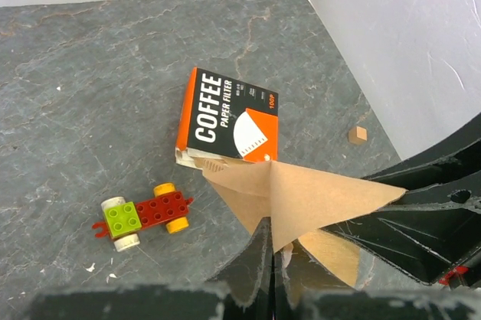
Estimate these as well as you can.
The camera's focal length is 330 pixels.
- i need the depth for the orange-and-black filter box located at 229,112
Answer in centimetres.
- Approximately 46.7 cm.
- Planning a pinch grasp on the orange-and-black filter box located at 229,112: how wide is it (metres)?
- Close to 0.139 m.
